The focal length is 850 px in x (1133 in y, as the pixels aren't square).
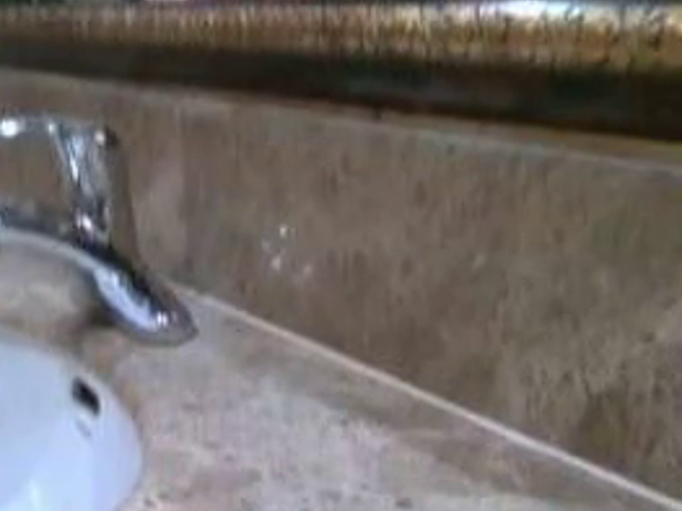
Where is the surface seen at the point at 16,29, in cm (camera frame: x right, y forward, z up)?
(-31.0, 79.5, 16.2)

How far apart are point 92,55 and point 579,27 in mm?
442

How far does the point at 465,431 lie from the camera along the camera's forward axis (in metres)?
0.486

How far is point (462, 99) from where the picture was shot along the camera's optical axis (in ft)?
1.565

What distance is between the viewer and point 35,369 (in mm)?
620

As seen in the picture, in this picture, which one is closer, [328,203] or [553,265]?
[553,265]

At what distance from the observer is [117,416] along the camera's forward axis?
0.529 meters

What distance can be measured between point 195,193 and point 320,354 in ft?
0.526

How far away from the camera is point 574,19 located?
0.423 meters

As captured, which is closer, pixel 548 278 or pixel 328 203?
pixel 548 278

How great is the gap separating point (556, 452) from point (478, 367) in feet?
0.189

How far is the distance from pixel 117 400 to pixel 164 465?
0.324ft

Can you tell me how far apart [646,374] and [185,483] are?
0.768ft

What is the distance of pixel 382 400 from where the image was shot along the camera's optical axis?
0.521 meters

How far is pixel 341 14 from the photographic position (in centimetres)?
52.5

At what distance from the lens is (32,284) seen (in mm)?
721

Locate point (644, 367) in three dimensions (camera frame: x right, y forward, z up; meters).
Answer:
(0.144, 0.425, -0.042)

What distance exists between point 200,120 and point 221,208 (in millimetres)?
53

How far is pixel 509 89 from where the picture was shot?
0.455 metres

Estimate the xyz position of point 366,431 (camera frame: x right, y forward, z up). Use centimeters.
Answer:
(1.4, 48.7, -7.7)
